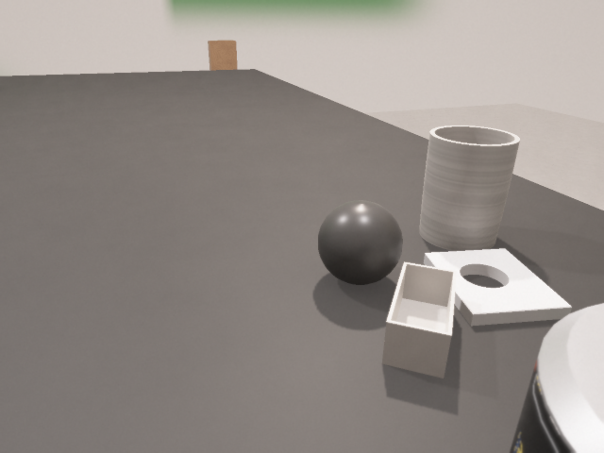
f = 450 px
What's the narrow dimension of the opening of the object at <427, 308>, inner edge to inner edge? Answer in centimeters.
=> ~2.8 cm.
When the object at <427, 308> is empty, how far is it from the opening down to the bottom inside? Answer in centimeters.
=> ~2.5 cm.
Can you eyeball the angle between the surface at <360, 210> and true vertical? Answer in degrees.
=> ~73 deg.
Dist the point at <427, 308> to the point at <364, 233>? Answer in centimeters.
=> ~6.1 cm.
